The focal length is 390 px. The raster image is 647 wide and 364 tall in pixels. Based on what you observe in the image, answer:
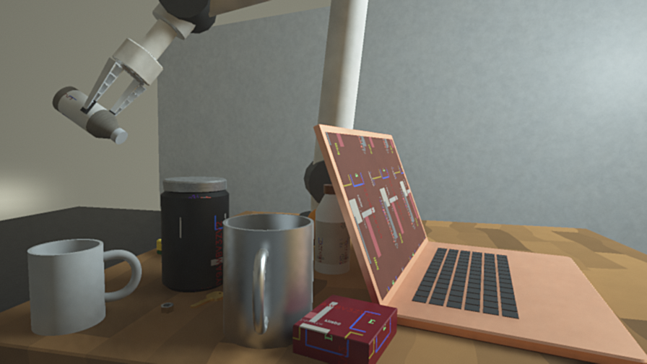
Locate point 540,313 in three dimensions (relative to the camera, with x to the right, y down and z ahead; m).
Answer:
(0.235, 0.143, 0.419)

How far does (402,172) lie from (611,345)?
16.83 inches

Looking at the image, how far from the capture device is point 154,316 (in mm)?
421

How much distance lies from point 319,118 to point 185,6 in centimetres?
35.0

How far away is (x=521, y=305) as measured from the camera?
0.439 m

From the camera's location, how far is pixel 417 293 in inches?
18.41

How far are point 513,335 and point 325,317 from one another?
7.11 inches

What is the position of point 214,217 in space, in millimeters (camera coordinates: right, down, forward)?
(-138, 45, 492)

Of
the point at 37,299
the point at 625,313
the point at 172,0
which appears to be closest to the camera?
the point at 37,299

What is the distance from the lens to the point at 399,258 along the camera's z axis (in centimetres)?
53.3

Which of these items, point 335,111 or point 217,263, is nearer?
point 217,263

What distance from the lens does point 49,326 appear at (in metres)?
0.374

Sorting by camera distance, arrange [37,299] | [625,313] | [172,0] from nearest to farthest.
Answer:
1. [37,299]
2. [625,313]
3. [172,0]

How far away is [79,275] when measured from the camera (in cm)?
38.2

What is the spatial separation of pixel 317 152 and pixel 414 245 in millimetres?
315

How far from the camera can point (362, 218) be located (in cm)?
45.0

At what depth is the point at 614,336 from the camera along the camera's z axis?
1.217 feet

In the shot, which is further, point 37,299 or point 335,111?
point 335,111

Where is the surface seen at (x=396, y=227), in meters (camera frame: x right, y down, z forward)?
(0.106, 0.067, 0.566)

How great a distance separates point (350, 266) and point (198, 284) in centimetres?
23.6

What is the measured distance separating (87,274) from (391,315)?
0.997ft

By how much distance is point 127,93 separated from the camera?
32.70 inches
